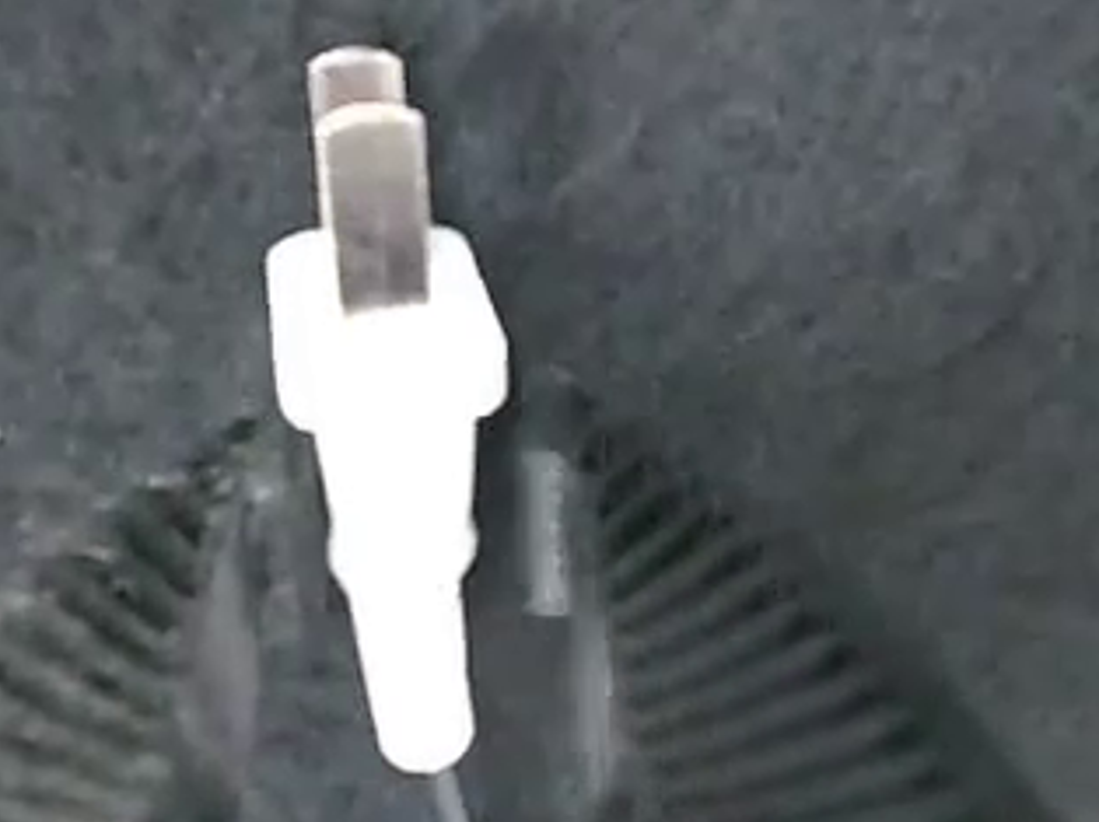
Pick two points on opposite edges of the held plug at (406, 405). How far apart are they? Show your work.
Actual size ≈ 1.4 cm
Edge pixels: (310, 434), (508, 375)
Size in the image = √((508 − 310)² + (434 − 375)²) = 207 px
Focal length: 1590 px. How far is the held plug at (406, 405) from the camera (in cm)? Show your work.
Distance from the camera = focal length × actual size ÷ size in the image = 1590 × 1.4 ÷ 207 = 10.8 cm
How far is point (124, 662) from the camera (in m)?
0.096
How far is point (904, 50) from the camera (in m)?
0.114
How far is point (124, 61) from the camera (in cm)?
11.3
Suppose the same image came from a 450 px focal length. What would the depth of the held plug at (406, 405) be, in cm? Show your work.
Distance from the camera = focal length × actual size ÷ size in the image = 450 × 1.4 ÷ 207 = 3.0 cm
